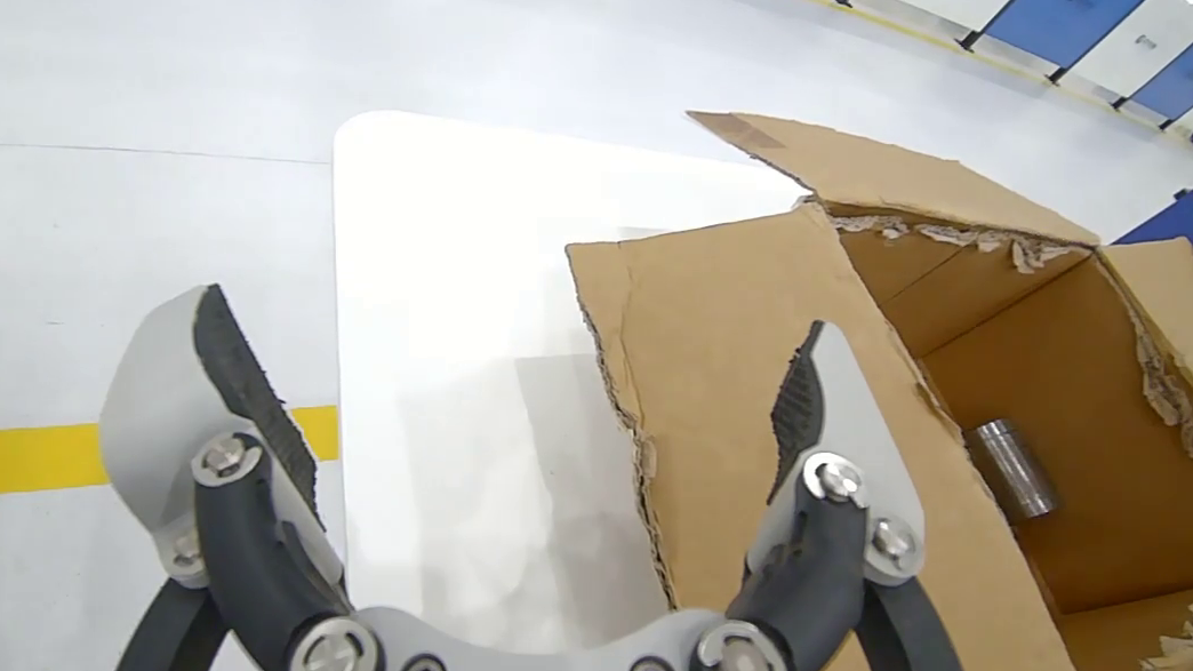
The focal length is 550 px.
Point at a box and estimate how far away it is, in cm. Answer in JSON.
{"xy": [974, 304], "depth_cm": 40.2}
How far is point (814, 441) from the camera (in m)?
0.093
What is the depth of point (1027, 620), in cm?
16.0
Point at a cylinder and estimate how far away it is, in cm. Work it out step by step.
Pixel: (1019, 485)
Edges: (985, 424), (1038, 517)
Apparent span = sqrt((1038 - 985)^2 + (517 - 424)^2) = 107 px
Real span ≈ 7.1 cm
Distance = focal length * real span / apparent span = 550 * 7.1 / 107 = 36.5 cm
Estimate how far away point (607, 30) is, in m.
2.106
